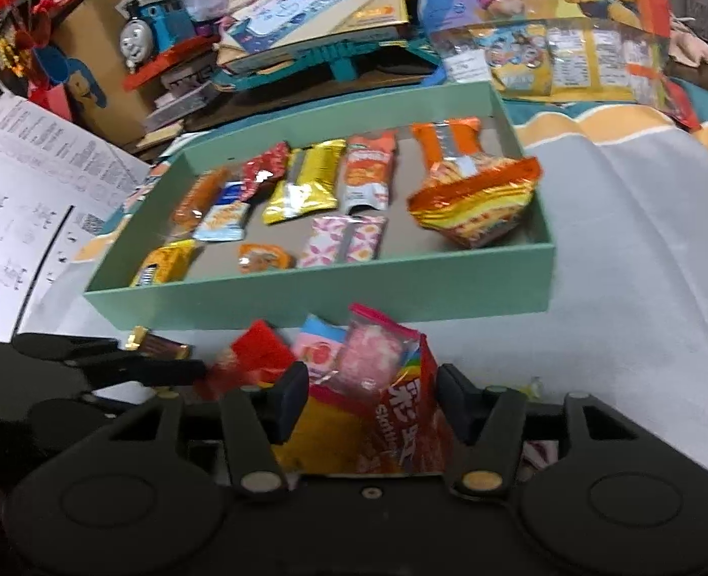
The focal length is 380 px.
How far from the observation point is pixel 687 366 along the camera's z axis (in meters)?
0.15

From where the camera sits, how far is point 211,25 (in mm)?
609

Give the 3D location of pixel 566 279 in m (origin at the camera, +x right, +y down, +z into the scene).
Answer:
(0.139, -0.005, 0.219)

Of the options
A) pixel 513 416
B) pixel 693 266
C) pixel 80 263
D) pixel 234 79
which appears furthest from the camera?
pixel 234 79

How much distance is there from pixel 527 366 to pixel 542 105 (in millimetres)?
332

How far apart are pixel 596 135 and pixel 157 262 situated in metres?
0.46

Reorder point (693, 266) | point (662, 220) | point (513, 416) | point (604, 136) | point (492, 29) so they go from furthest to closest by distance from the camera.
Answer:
point (492, 29)
point (604, 136)
point (662, 220)
point (693, 266)
point (513, 416)

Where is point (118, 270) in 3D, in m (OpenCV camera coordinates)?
(-0.241, -0.017, 0.330)

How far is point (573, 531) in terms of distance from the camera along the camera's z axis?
0.04 m

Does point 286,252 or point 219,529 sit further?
point 286,252

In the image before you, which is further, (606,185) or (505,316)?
(606,185)

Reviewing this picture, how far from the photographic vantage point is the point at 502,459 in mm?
60

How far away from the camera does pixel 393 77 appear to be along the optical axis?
19.85 inches

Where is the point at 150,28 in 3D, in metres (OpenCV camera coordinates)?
(-0.408, -0.503, 0.526)

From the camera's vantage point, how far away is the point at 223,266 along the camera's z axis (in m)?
0.33

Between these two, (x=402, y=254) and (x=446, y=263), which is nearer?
(x=446, y=263)

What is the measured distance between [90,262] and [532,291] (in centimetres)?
55.3

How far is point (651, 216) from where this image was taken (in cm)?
22.4

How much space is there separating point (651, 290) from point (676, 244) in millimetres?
58

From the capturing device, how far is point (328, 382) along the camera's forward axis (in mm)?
205

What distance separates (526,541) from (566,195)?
28.7 centimetres

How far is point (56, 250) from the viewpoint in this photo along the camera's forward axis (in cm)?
52.4

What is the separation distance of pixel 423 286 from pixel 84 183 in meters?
0.76
